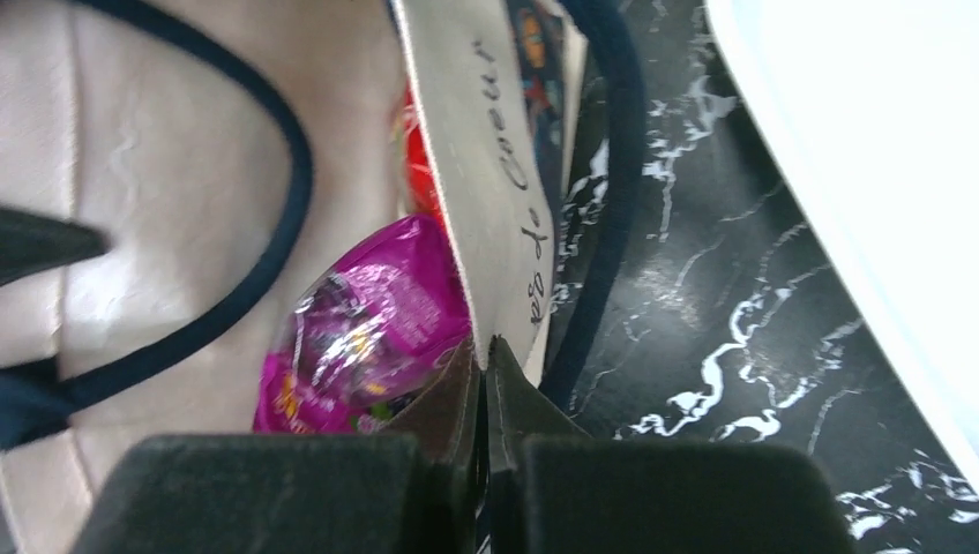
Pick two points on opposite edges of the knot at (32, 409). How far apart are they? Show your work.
True size ≈ 3.3 cm
Endpoints: (22, 364), (39, 438)
Apparent size = sqrt((39 - 22)^2 + (438 - 364)^2) = 76 px
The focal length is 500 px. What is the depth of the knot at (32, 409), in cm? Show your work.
Depth = focal length * true size / apparent size = 500 * 3.3 / 76 = 21.7 cm
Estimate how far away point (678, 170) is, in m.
0.32
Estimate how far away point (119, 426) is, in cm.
23.5
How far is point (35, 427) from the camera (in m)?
0.21
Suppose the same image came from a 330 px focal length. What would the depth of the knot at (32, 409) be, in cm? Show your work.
Depth = focal length * true size / apparent size = 330 * 3.3 / 76 = 14.3 cm
